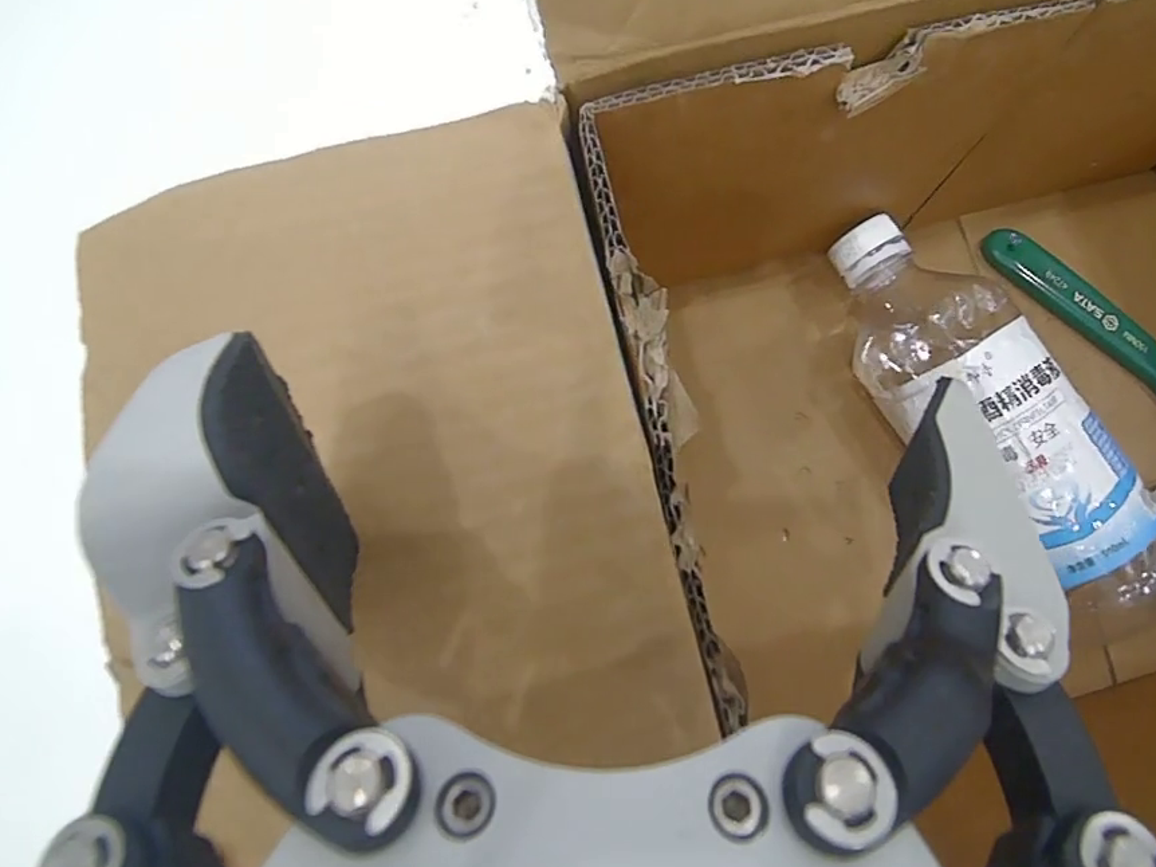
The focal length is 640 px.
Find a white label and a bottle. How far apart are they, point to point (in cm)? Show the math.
White label: pixel (1093, 512), depth: about 21.6 cm
Bottle: pixel (927, 325), depth: about 24.3 cm
Gap in the image plane: about 8.1 cm
Depth gap = 24.3 - 21.6 = 2.7 cm
Straight-line distance = sqrt(gap in the image plane^2 + depth gap^2) = sqrt(8.1^2 + 2.7^2) = 8.5 cm
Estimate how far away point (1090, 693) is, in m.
0.261
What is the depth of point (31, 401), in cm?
31.0
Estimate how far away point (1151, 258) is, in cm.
30.5
